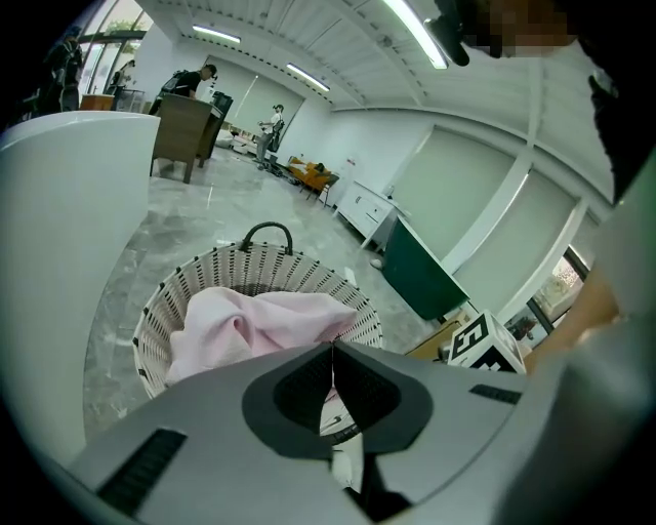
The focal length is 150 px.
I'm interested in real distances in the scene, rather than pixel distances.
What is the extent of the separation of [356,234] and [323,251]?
1.393m

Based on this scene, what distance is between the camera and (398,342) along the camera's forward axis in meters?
0.991

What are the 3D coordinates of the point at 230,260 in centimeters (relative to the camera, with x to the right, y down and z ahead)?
(-22.2, -0.8, 30.5)

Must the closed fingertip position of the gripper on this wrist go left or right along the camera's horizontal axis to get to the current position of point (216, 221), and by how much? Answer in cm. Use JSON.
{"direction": "left", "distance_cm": 80.8}

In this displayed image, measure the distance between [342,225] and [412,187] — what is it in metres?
1.382

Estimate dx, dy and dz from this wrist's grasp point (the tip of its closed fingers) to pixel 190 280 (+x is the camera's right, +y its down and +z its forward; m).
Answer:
(-0.261, -0.025, 0.111)

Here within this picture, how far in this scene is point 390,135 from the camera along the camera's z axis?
8.275 ft

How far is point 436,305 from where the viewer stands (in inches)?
56.17

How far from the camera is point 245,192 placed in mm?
1561

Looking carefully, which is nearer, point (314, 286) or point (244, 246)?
point (244, 246)

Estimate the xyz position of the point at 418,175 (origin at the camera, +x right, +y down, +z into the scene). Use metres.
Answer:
(1.485, -1.512, 2.220)

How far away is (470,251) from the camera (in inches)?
64.10

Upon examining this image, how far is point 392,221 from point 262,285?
2190 mm

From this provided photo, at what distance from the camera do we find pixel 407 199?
235.4 cm

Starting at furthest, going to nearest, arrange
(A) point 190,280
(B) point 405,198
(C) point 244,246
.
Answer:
(B) point 405,198
(C) point 244,246
(A) point 190,280

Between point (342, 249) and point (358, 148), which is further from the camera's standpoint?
point (358, 148)

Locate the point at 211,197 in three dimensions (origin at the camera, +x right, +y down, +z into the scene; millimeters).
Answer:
(-1059, -596, 1109)

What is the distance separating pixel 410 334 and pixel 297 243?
1.240 metres

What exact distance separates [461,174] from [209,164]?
3.765 metres

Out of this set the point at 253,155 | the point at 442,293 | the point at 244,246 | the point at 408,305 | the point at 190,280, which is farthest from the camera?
the point at 253,155

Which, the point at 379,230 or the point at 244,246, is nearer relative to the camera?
the point at 244,246

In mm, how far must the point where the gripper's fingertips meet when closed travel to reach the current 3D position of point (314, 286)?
331

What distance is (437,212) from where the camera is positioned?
2.012m

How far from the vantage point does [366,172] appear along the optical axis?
2896 millimetres

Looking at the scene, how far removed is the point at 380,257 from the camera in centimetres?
239.1

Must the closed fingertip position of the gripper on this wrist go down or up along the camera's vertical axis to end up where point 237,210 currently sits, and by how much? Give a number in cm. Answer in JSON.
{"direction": "up", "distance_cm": 51.8}

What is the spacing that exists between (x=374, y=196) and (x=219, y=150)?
12.614ft
